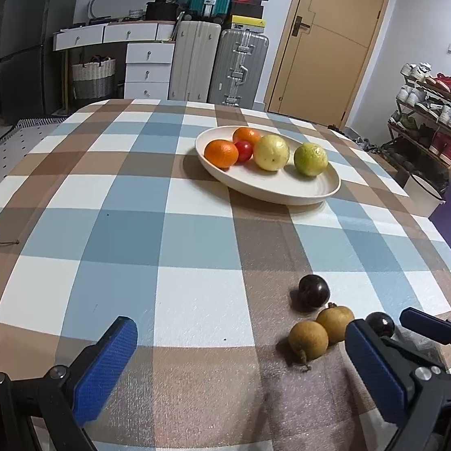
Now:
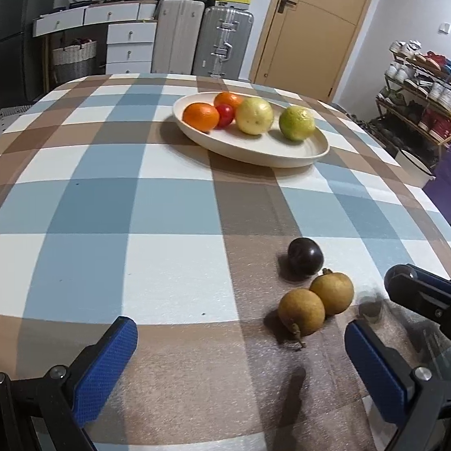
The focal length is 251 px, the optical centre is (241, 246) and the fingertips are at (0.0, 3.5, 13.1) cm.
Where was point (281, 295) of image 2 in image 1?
[292, 325]
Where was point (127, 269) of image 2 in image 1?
[157, 298]
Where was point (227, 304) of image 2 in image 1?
[245, 331]
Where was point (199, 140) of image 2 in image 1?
[219, 177]
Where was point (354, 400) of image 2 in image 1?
[351, 416]
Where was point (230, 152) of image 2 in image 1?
[249, 190]
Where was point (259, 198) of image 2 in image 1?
[274, 235]
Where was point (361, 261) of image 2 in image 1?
[364, 294]
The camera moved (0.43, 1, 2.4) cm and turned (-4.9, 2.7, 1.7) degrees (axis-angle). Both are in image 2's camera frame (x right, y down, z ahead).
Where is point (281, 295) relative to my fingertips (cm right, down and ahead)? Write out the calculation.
In image 1: (292, 325)
Lens distortion: small
With the camera's turn undone = (292, 325) rotated by (4.9, -2.7, -1.7) degrees = (281, 300)
Shift in y = 300 − 295 = 5 px, too small to triangulate
Depth by eye ≈ 15.6 cm
Right of the camera = (x − centre x) × depth ÷ focal length = (281 − 241) × 15.6 ÷ 251 = 2.5 cm
Down from the camera = (y − centre y) × depth ÷ focal length = (295 − 246) × 15.6 ÷ 251 = 3.0 cm
Offset = (right, down, depth) − fingertips = (2.5, 3.0, 15.6) − (0.0, 3.5, 13.1) = (2.5, -0.5, 2.5) cm
Is that point where the fingertips would close? no
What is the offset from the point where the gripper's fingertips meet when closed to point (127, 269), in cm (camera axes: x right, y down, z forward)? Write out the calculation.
In image 1: (157, 298)
Lens distortion: too large to triangulate
Depth by eye ≈ 14.1 cm
Right of the camera ≈ -6.9 cm
Down from the camera ≈ 1.4 cm
Offset = (right, down, depth) − fingertips = (-6.9, 1.4, 14.1) − (0.0, 3.5, 13.1) = (-6.9, -2.1, 1.0) cm
Is that point where the fingertips would close? no
